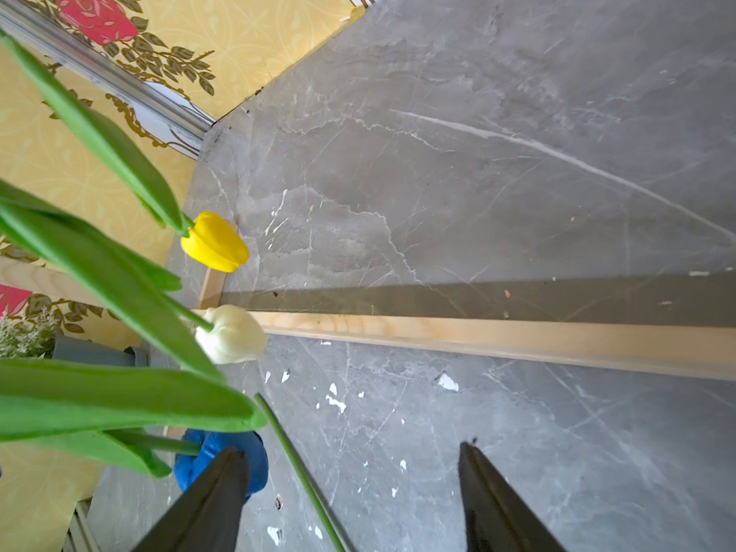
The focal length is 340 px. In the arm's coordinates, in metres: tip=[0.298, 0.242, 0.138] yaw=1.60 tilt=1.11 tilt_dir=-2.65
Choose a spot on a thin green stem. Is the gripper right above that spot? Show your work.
Thin green stem: at (316, 504)
Going straight down, the gripper lands at: (510, 460)
Offset right in the image: about -0.148 m
Offset up in the image: about -0.031 m
Image right, in the arm's axes = (cos(yaw), sin(yaw)) = (cos(1.60), sin(1.60)) = (-0.029, 1.000)
Image up, in the arm's axes = (-sin(yaw), cos(yaw)) = (-1.000, -0.029)
Move = offset right * image right + offset up * image up = -0.148 * (-0.029, 1.000) + (-0.031) * (-1.000, -0.029) = (0.035, -0.147) m
Target = tip + move = (0.298, 0.242) + (0.035, -0.147) = (0.333, 0.095) m
Length of the move = sqrt(0.035^2 + (-0.147)^2) = 0.151 m
Lined up (within 0.02 m)? 0.151 >= 0.02, so no
